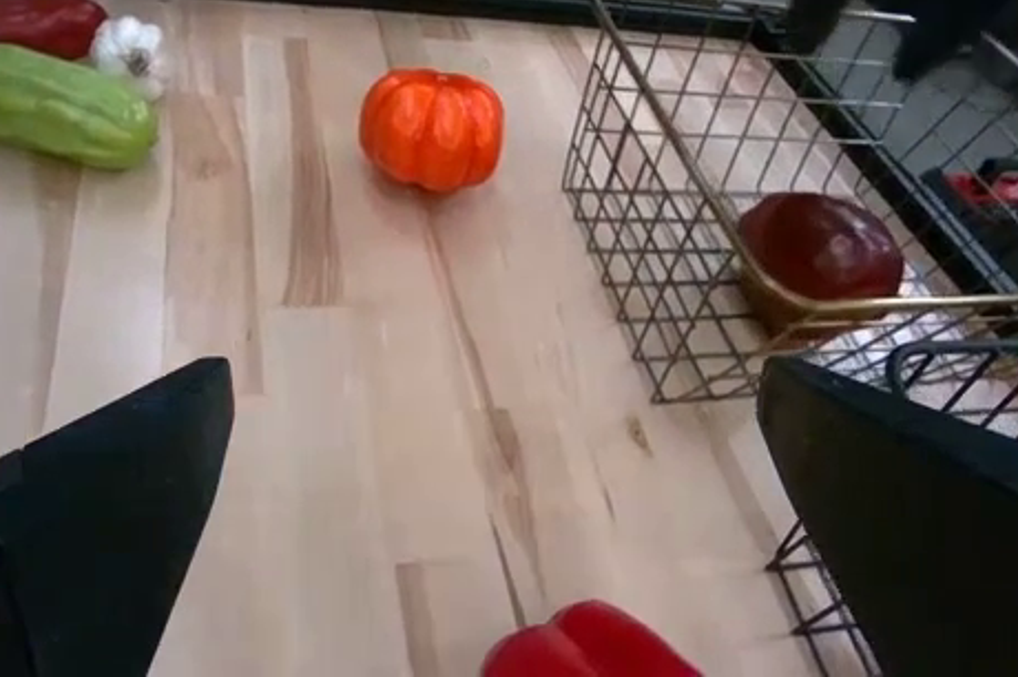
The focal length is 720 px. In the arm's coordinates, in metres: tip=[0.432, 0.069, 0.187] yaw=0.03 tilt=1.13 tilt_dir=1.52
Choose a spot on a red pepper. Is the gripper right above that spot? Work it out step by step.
Red pepper: at (594, 642)
Spot straight below the gripper: below the image
Offset right in the image ≈ 0.062 m
Offset up in the image ≈ 0.011 m
Image right, in the arm's axes = (cos(yaw), sin(yaw)) = (cos(0.03), sin(0.03)) = (1.000, 0.030)
Image up, in the arm's axes = (-sin(yaw), cos(yaw)) = (-0.030, 1.000)
Move = offset right × image right + offset up × image up = 0.062 × (1.000, 0.030) + 0.011 × (-0.030, 1.000) = (0.062, 0.013) m
New position = tip + move = (0.432, 0.069) + (0.062, 0.013) = (0.494, 0.082) m
Length of the move = √(0.062² + 0.013²) = 0.063 m
Lined up (within 0.02 m)? 0.063 ≥ 0.02, so no
